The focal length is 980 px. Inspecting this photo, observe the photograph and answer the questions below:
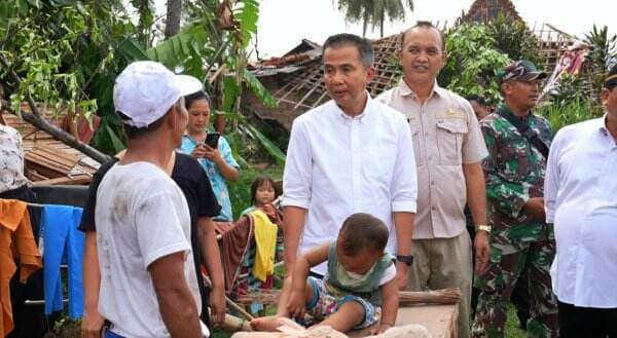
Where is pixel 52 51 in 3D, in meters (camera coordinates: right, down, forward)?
(-2.12, -0.97, 8.16)

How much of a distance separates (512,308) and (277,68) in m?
14.6

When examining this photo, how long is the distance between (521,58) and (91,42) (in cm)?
1218

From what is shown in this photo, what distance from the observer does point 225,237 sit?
6797mm

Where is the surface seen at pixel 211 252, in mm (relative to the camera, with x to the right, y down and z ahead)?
(-422, 362, 4270)

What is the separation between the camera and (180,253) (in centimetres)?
294

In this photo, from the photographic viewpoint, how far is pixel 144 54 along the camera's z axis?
9.91 meters

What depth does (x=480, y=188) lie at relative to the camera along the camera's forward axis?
5.59 m

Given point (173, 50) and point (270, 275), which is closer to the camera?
point (270, 275)

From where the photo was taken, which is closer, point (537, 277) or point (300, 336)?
point (300, 336)

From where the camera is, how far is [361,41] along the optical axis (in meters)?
4.63

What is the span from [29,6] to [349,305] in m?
5.59

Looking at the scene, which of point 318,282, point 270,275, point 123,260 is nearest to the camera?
point 123,260

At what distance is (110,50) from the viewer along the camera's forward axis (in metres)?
9.14

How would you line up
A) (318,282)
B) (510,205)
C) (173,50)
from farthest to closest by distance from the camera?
(173,50) > (510,205) > (318,282)

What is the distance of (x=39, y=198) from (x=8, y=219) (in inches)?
31.0

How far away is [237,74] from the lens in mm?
9547

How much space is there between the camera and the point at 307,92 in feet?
71.4

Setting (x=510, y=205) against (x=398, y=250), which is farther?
(x=510, y=205)

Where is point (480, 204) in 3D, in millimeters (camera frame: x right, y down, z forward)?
(987, 206, 5633)

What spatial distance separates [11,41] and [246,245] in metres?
2.55

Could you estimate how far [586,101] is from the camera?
49.2 feet

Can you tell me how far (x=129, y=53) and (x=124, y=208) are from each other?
724cm
